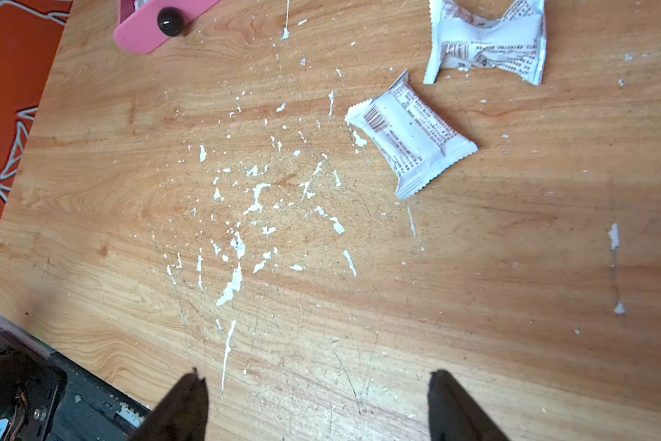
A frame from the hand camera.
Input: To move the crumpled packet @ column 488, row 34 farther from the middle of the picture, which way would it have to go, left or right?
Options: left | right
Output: right
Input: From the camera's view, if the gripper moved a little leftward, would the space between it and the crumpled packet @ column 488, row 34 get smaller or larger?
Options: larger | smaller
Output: larger
